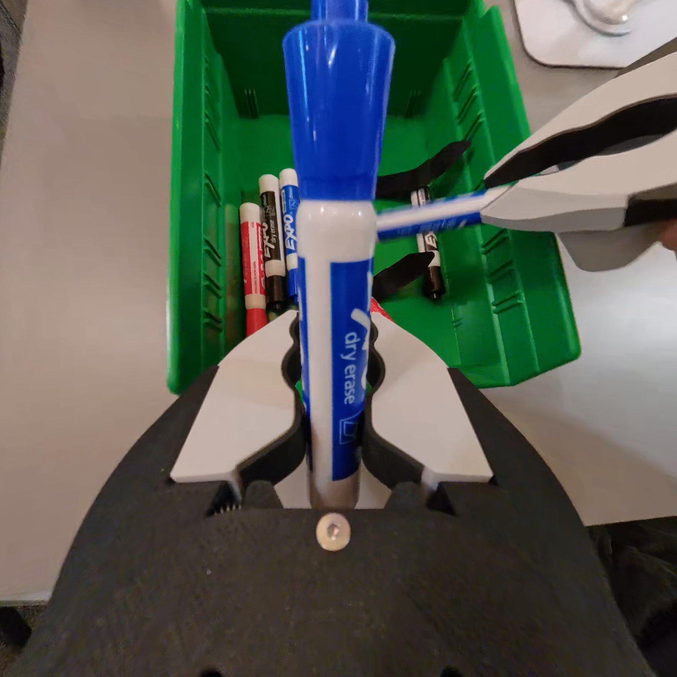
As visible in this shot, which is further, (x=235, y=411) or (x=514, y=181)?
(x=514, y=181)

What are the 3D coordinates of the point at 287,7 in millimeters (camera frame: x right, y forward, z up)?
(-38, 210, 245)

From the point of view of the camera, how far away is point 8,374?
22.2 centimetres

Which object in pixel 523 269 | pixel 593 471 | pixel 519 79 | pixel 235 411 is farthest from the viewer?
pixel 519 79

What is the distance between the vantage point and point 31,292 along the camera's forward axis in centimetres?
23.5

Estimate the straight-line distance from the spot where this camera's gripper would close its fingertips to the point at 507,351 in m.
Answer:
0.133

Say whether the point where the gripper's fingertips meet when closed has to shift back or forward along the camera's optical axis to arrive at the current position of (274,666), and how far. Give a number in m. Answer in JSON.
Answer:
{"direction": "back", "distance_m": 0.108}

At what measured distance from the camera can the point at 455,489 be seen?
0.061m

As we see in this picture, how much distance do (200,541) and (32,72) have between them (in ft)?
1.495

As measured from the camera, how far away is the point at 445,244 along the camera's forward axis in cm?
26.1

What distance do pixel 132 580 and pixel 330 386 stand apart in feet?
0.155

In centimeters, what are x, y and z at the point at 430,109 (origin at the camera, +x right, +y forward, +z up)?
(8.9, 27.5, 22.2)

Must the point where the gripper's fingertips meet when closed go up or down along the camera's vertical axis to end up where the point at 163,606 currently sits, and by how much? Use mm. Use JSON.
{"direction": "down", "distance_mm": 48}

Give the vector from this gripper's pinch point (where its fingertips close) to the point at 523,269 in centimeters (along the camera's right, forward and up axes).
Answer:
(12.1, 3.8, 3.5)

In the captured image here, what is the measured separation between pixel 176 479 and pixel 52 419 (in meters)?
0.244

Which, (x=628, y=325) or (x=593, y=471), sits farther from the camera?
(x=628, y=325)

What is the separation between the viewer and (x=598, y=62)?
1.069 feet

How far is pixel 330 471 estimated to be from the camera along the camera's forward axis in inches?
3.19

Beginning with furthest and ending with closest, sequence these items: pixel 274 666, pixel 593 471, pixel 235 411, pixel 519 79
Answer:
pixel 519 79, pixel 593 471, pixel 235 411, pixel 274 666

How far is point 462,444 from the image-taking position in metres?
0.070

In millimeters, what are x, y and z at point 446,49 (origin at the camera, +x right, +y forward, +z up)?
(92, 242, 246)

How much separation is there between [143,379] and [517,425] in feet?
1.037

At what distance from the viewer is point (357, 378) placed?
7.1cm

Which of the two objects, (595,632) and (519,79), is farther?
(519,79)

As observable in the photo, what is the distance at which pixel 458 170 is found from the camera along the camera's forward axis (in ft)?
0.778

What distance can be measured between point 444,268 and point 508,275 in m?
0.074

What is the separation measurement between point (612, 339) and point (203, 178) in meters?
0.369
